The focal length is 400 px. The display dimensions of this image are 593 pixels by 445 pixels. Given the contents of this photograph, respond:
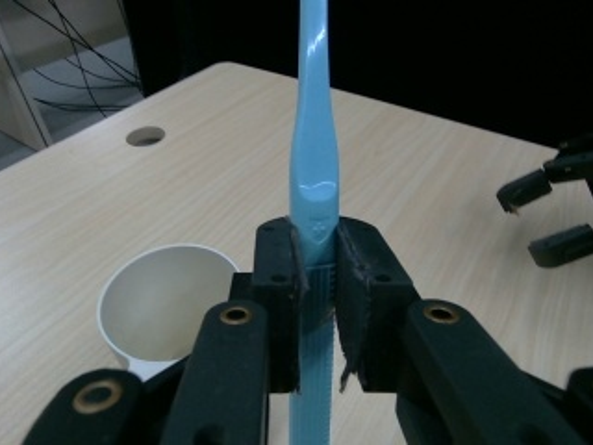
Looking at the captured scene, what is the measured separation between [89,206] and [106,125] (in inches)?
6.82

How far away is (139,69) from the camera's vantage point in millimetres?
1435

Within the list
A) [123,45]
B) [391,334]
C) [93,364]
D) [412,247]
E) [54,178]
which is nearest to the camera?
[391,334]

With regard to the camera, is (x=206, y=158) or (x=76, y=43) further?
(x=76, y=43)

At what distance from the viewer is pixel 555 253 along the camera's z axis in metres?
0.29

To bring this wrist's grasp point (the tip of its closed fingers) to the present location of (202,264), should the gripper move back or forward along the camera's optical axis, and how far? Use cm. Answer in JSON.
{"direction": "forward", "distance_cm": 12.1}

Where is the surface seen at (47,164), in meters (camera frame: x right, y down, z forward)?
(-0.291, -0.068, 0.457)

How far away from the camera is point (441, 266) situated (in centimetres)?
35.1

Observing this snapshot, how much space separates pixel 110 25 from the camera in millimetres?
1611

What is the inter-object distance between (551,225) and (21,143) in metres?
1.91

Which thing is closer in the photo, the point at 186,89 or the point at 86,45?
the point at 186,89

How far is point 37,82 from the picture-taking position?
1778mm

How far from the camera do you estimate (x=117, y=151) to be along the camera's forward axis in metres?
0.48

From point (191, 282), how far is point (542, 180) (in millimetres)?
292

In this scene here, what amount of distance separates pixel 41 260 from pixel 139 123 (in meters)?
0.25

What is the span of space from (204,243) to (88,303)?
4.22 inches

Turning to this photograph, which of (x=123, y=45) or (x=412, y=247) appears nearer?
(x=412, y=247)

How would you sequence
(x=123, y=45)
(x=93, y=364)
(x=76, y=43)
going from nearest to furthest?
(x=93, y=364) < (x=76, y=43) < (x=123, y=45)

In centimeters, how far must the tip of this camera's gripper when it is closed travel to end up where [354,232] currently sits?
2.7

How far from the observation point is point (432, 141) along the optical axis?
498 mm

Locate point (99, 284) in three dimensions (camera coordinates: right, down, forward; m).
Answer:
(-0.165, 0.052, 0.329)

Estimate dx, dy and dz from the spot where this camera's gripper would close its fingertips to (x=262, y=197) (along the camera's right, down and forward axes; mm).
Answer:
(-41, -33, 302)

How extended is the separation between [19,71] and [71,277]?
1.46m

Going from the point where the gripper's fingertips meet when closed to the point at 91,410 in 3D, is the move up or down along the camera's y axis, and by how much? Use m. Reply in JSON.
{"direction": "down", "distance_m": 0.017}

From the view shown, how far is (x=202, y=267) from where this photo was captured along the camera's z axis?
9.28 inches

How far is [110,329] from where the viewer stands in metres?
0.20

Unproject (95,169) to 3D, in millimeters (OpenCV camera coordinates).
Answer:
(-229, -60, 449)
